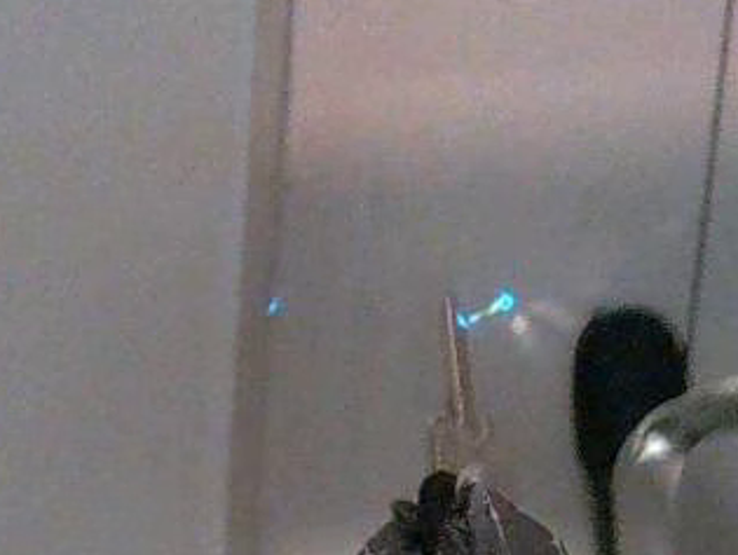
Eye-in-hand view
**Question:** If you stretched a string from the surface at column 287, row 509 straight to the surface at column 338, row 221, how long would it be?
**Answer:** 0.191 meters

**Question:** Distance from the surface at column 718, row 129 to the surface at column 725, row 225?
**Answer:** 0.061 meters

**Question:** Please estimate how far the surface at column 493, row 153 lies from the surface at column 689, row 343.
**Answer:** 0.177 meters

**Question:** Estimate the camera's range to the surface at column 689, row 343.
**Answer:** 0.626 meters

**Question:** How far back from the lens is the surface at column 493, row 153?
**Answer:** 0.629 meters

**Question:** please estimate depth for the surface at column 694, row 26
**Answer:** 0.629 meters

